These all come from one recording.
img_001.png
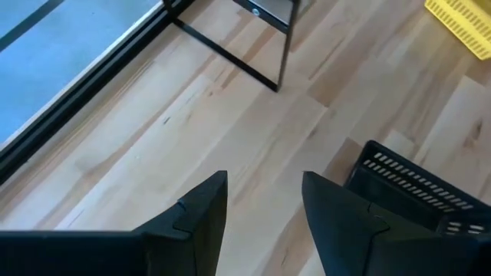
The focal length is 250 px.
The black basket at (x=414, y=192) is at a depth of 30.6 centimetres.
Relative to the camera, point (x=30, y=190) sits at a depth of 31.7 centimetres.
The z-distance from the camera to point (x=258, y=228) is 30.7 centimetres.
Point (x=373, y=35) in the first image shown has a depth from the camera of 38.7 centimetres.
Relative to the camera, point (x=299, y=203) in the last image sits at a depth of 31.5 centimetres.
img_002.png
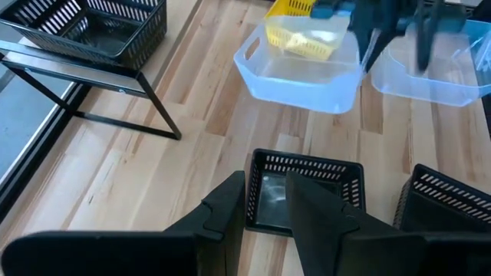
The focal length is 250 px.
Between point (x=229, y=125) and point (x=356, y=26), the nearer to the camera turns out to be point (x=356, y=26).
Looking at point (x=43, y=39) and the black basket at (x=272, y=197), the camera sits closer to point (x=43, y=39).
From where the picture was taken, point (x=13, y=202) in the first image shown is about 31.3 centimetres away.
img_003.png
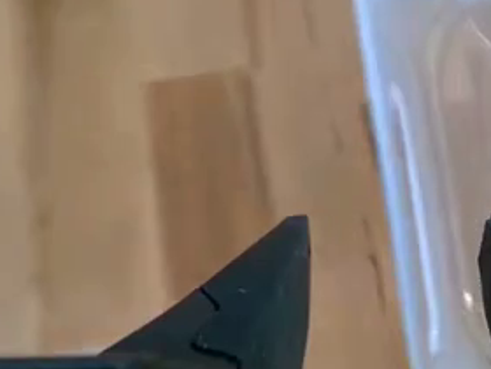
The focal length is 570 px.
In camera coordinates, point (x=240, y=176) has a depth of 19.9 centimetres.
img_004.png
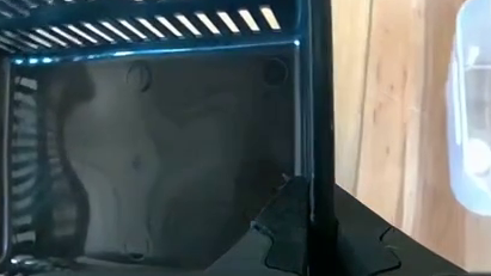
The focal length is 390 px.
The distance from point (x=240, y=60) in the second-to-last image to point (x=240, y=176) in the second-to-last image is 4.0 centimetres.
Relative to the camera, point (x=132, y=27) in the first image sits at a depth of 37.7 centimetres.
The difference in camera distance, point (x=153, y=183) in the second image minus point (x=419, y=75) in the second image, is -9.9 centimetres.
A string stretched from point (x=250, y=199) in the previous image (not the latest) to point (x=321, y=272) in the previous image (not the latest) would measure 3.5 centimetres.
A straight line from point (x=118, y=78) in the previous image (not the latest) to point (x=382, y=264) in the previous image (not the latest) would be 11.3 centimetres long.
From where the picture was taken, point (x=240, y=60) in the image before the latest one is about 19.6 centimetres away.
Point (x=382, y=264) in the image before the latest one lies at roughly 18.6 centimetres from the camera.
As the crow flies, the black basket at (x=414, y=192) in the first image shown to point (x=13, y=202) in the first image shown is 50.7 centimetres.
